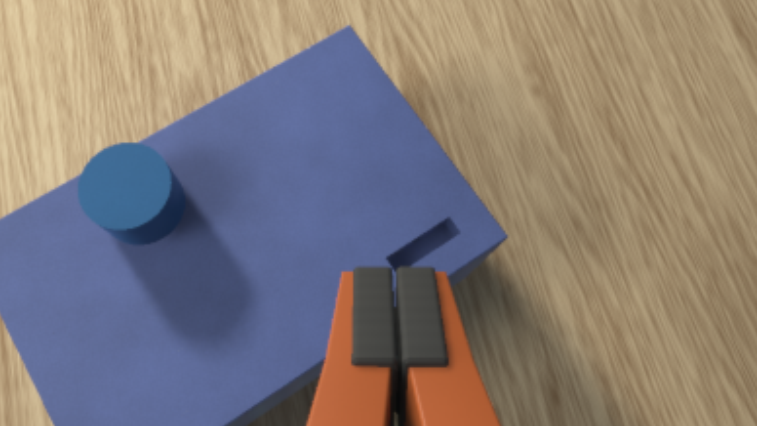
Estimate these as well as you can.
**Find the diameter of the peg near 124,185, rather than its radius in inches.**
1.1in

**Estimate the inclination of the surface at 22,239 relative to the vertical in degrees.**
90 degrees

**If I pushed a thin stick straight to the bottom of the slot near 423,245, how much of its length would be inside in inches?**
0.3in

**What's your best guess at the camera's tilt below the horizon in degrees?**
73 degrees

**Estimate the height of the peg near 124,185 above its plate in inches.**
0.7in

